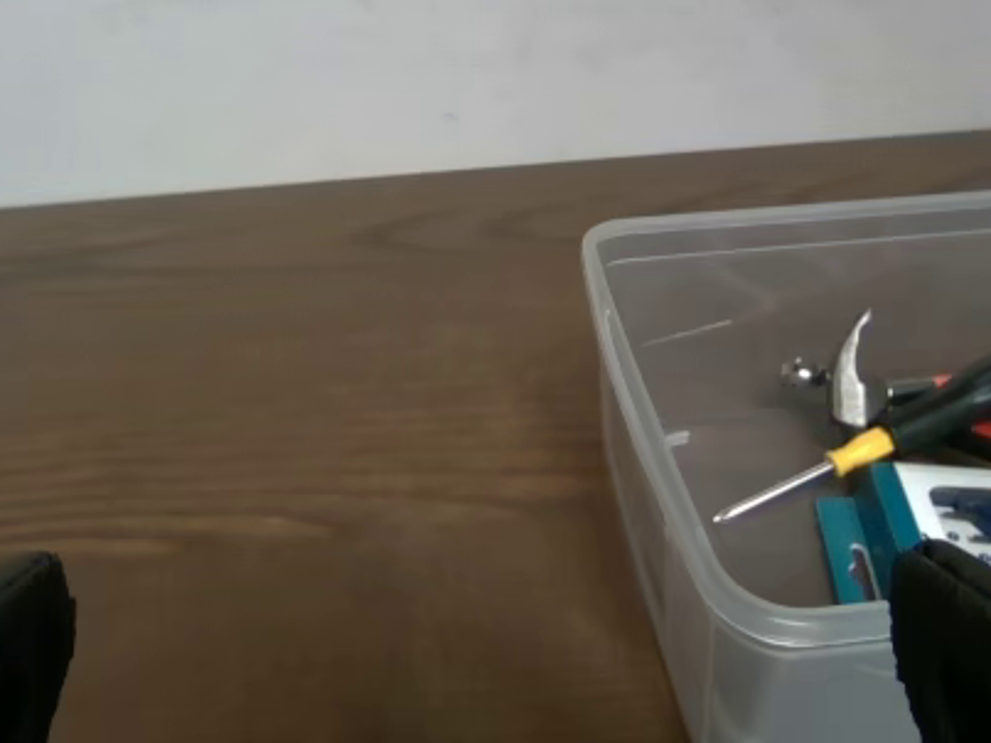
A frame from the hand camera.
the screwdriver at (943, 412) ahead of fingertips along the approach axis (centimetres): 19.1
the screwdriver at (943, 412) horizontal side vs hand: right
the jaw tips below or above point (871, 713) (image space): above
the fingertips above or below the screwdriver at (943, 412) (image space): below
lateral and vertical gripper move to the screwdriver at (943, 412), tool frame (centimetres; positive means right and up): [17.3, -10.4]
